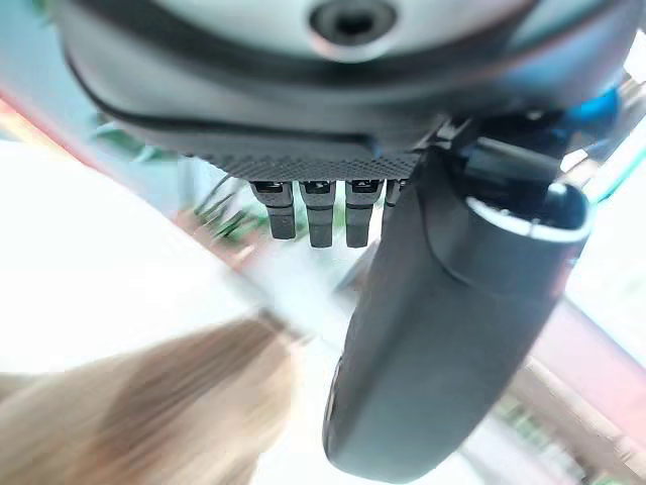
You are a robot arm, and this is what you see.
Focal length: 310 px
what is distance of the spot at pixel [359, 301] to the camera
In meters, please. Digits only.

0.086

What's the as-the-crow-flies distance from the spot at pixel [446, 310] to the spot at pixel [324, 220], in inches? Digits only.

4.3

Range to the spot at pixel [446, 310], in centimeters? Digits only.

6.2

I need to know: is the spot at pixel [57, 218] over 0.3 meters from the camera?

No

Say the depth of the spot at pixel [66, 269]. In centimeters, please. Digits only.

15.6

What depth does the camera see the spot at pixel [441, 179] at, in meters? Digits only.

0.059

